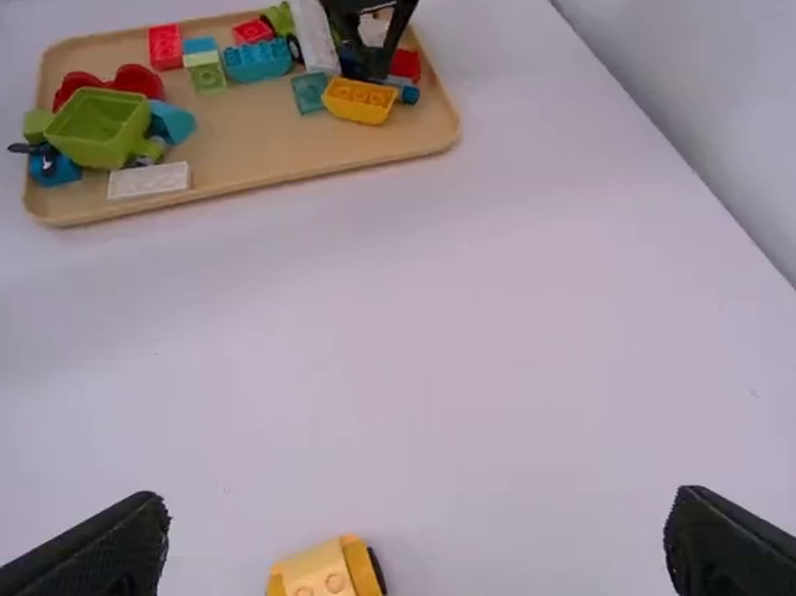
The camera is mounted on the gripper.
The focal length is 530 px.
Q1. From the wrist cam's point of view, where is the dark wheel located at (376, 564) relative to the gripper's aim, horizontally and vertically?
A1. Slide 2.4cm to the left and 17.3cm down.

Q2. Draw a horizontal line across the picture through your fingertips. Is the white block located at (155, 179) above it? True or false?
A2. True.

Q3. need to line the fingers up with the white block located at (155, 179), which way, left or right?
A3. Left.

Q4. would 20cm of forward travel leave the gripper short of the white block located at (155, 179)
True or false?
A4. true

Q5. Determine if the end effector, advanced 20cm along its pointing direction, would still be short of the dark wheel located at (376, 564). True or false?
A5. false

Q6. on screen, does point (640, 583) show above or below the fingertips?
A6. Point (640, 583) appears below the fingertips in the image.

